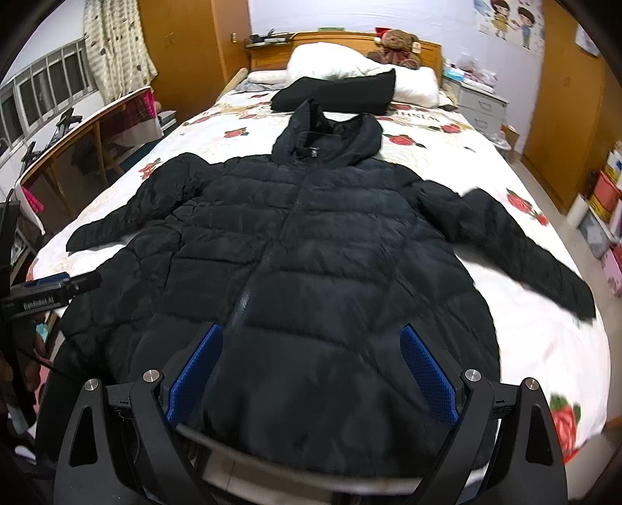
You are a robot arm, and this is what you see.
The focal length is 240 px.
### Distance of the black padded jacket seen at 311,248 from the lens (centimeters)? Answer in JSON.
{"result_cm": 28.3}

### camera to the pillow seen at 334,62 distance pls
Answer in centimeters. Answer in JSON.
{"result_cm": 94.2}

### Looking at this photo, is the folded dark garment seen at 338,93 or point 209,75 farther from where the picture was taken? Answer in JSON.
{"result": "point 209,75"}

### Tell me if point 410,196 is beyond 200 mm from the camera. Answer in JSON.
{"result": true}

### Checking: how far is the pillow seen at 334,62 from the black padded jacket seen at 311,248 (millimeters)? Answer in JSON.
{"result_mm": 1240}

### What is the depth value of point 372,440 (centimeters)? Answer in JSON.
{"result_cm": 12.1}

